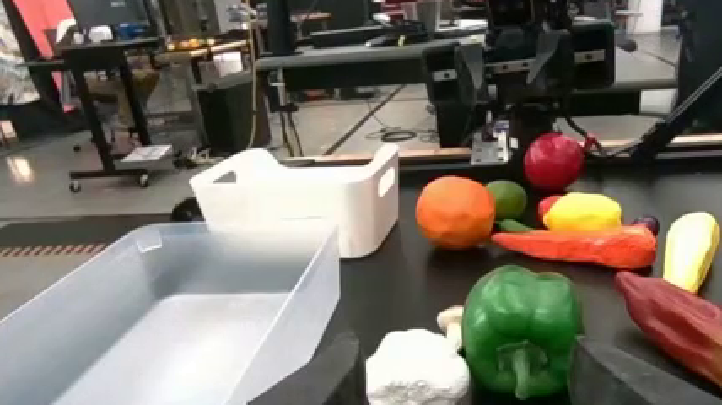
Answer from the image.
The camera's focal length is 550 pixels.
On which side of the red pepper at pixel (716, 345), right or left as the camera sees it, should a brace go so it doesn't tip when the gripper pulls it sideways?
Left.
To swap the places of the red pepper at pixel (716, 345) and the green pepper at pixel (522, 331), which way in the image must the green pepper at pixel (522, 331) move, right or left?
Right.
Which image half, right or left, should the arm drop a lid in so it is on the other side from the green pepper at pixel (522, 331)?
Left.
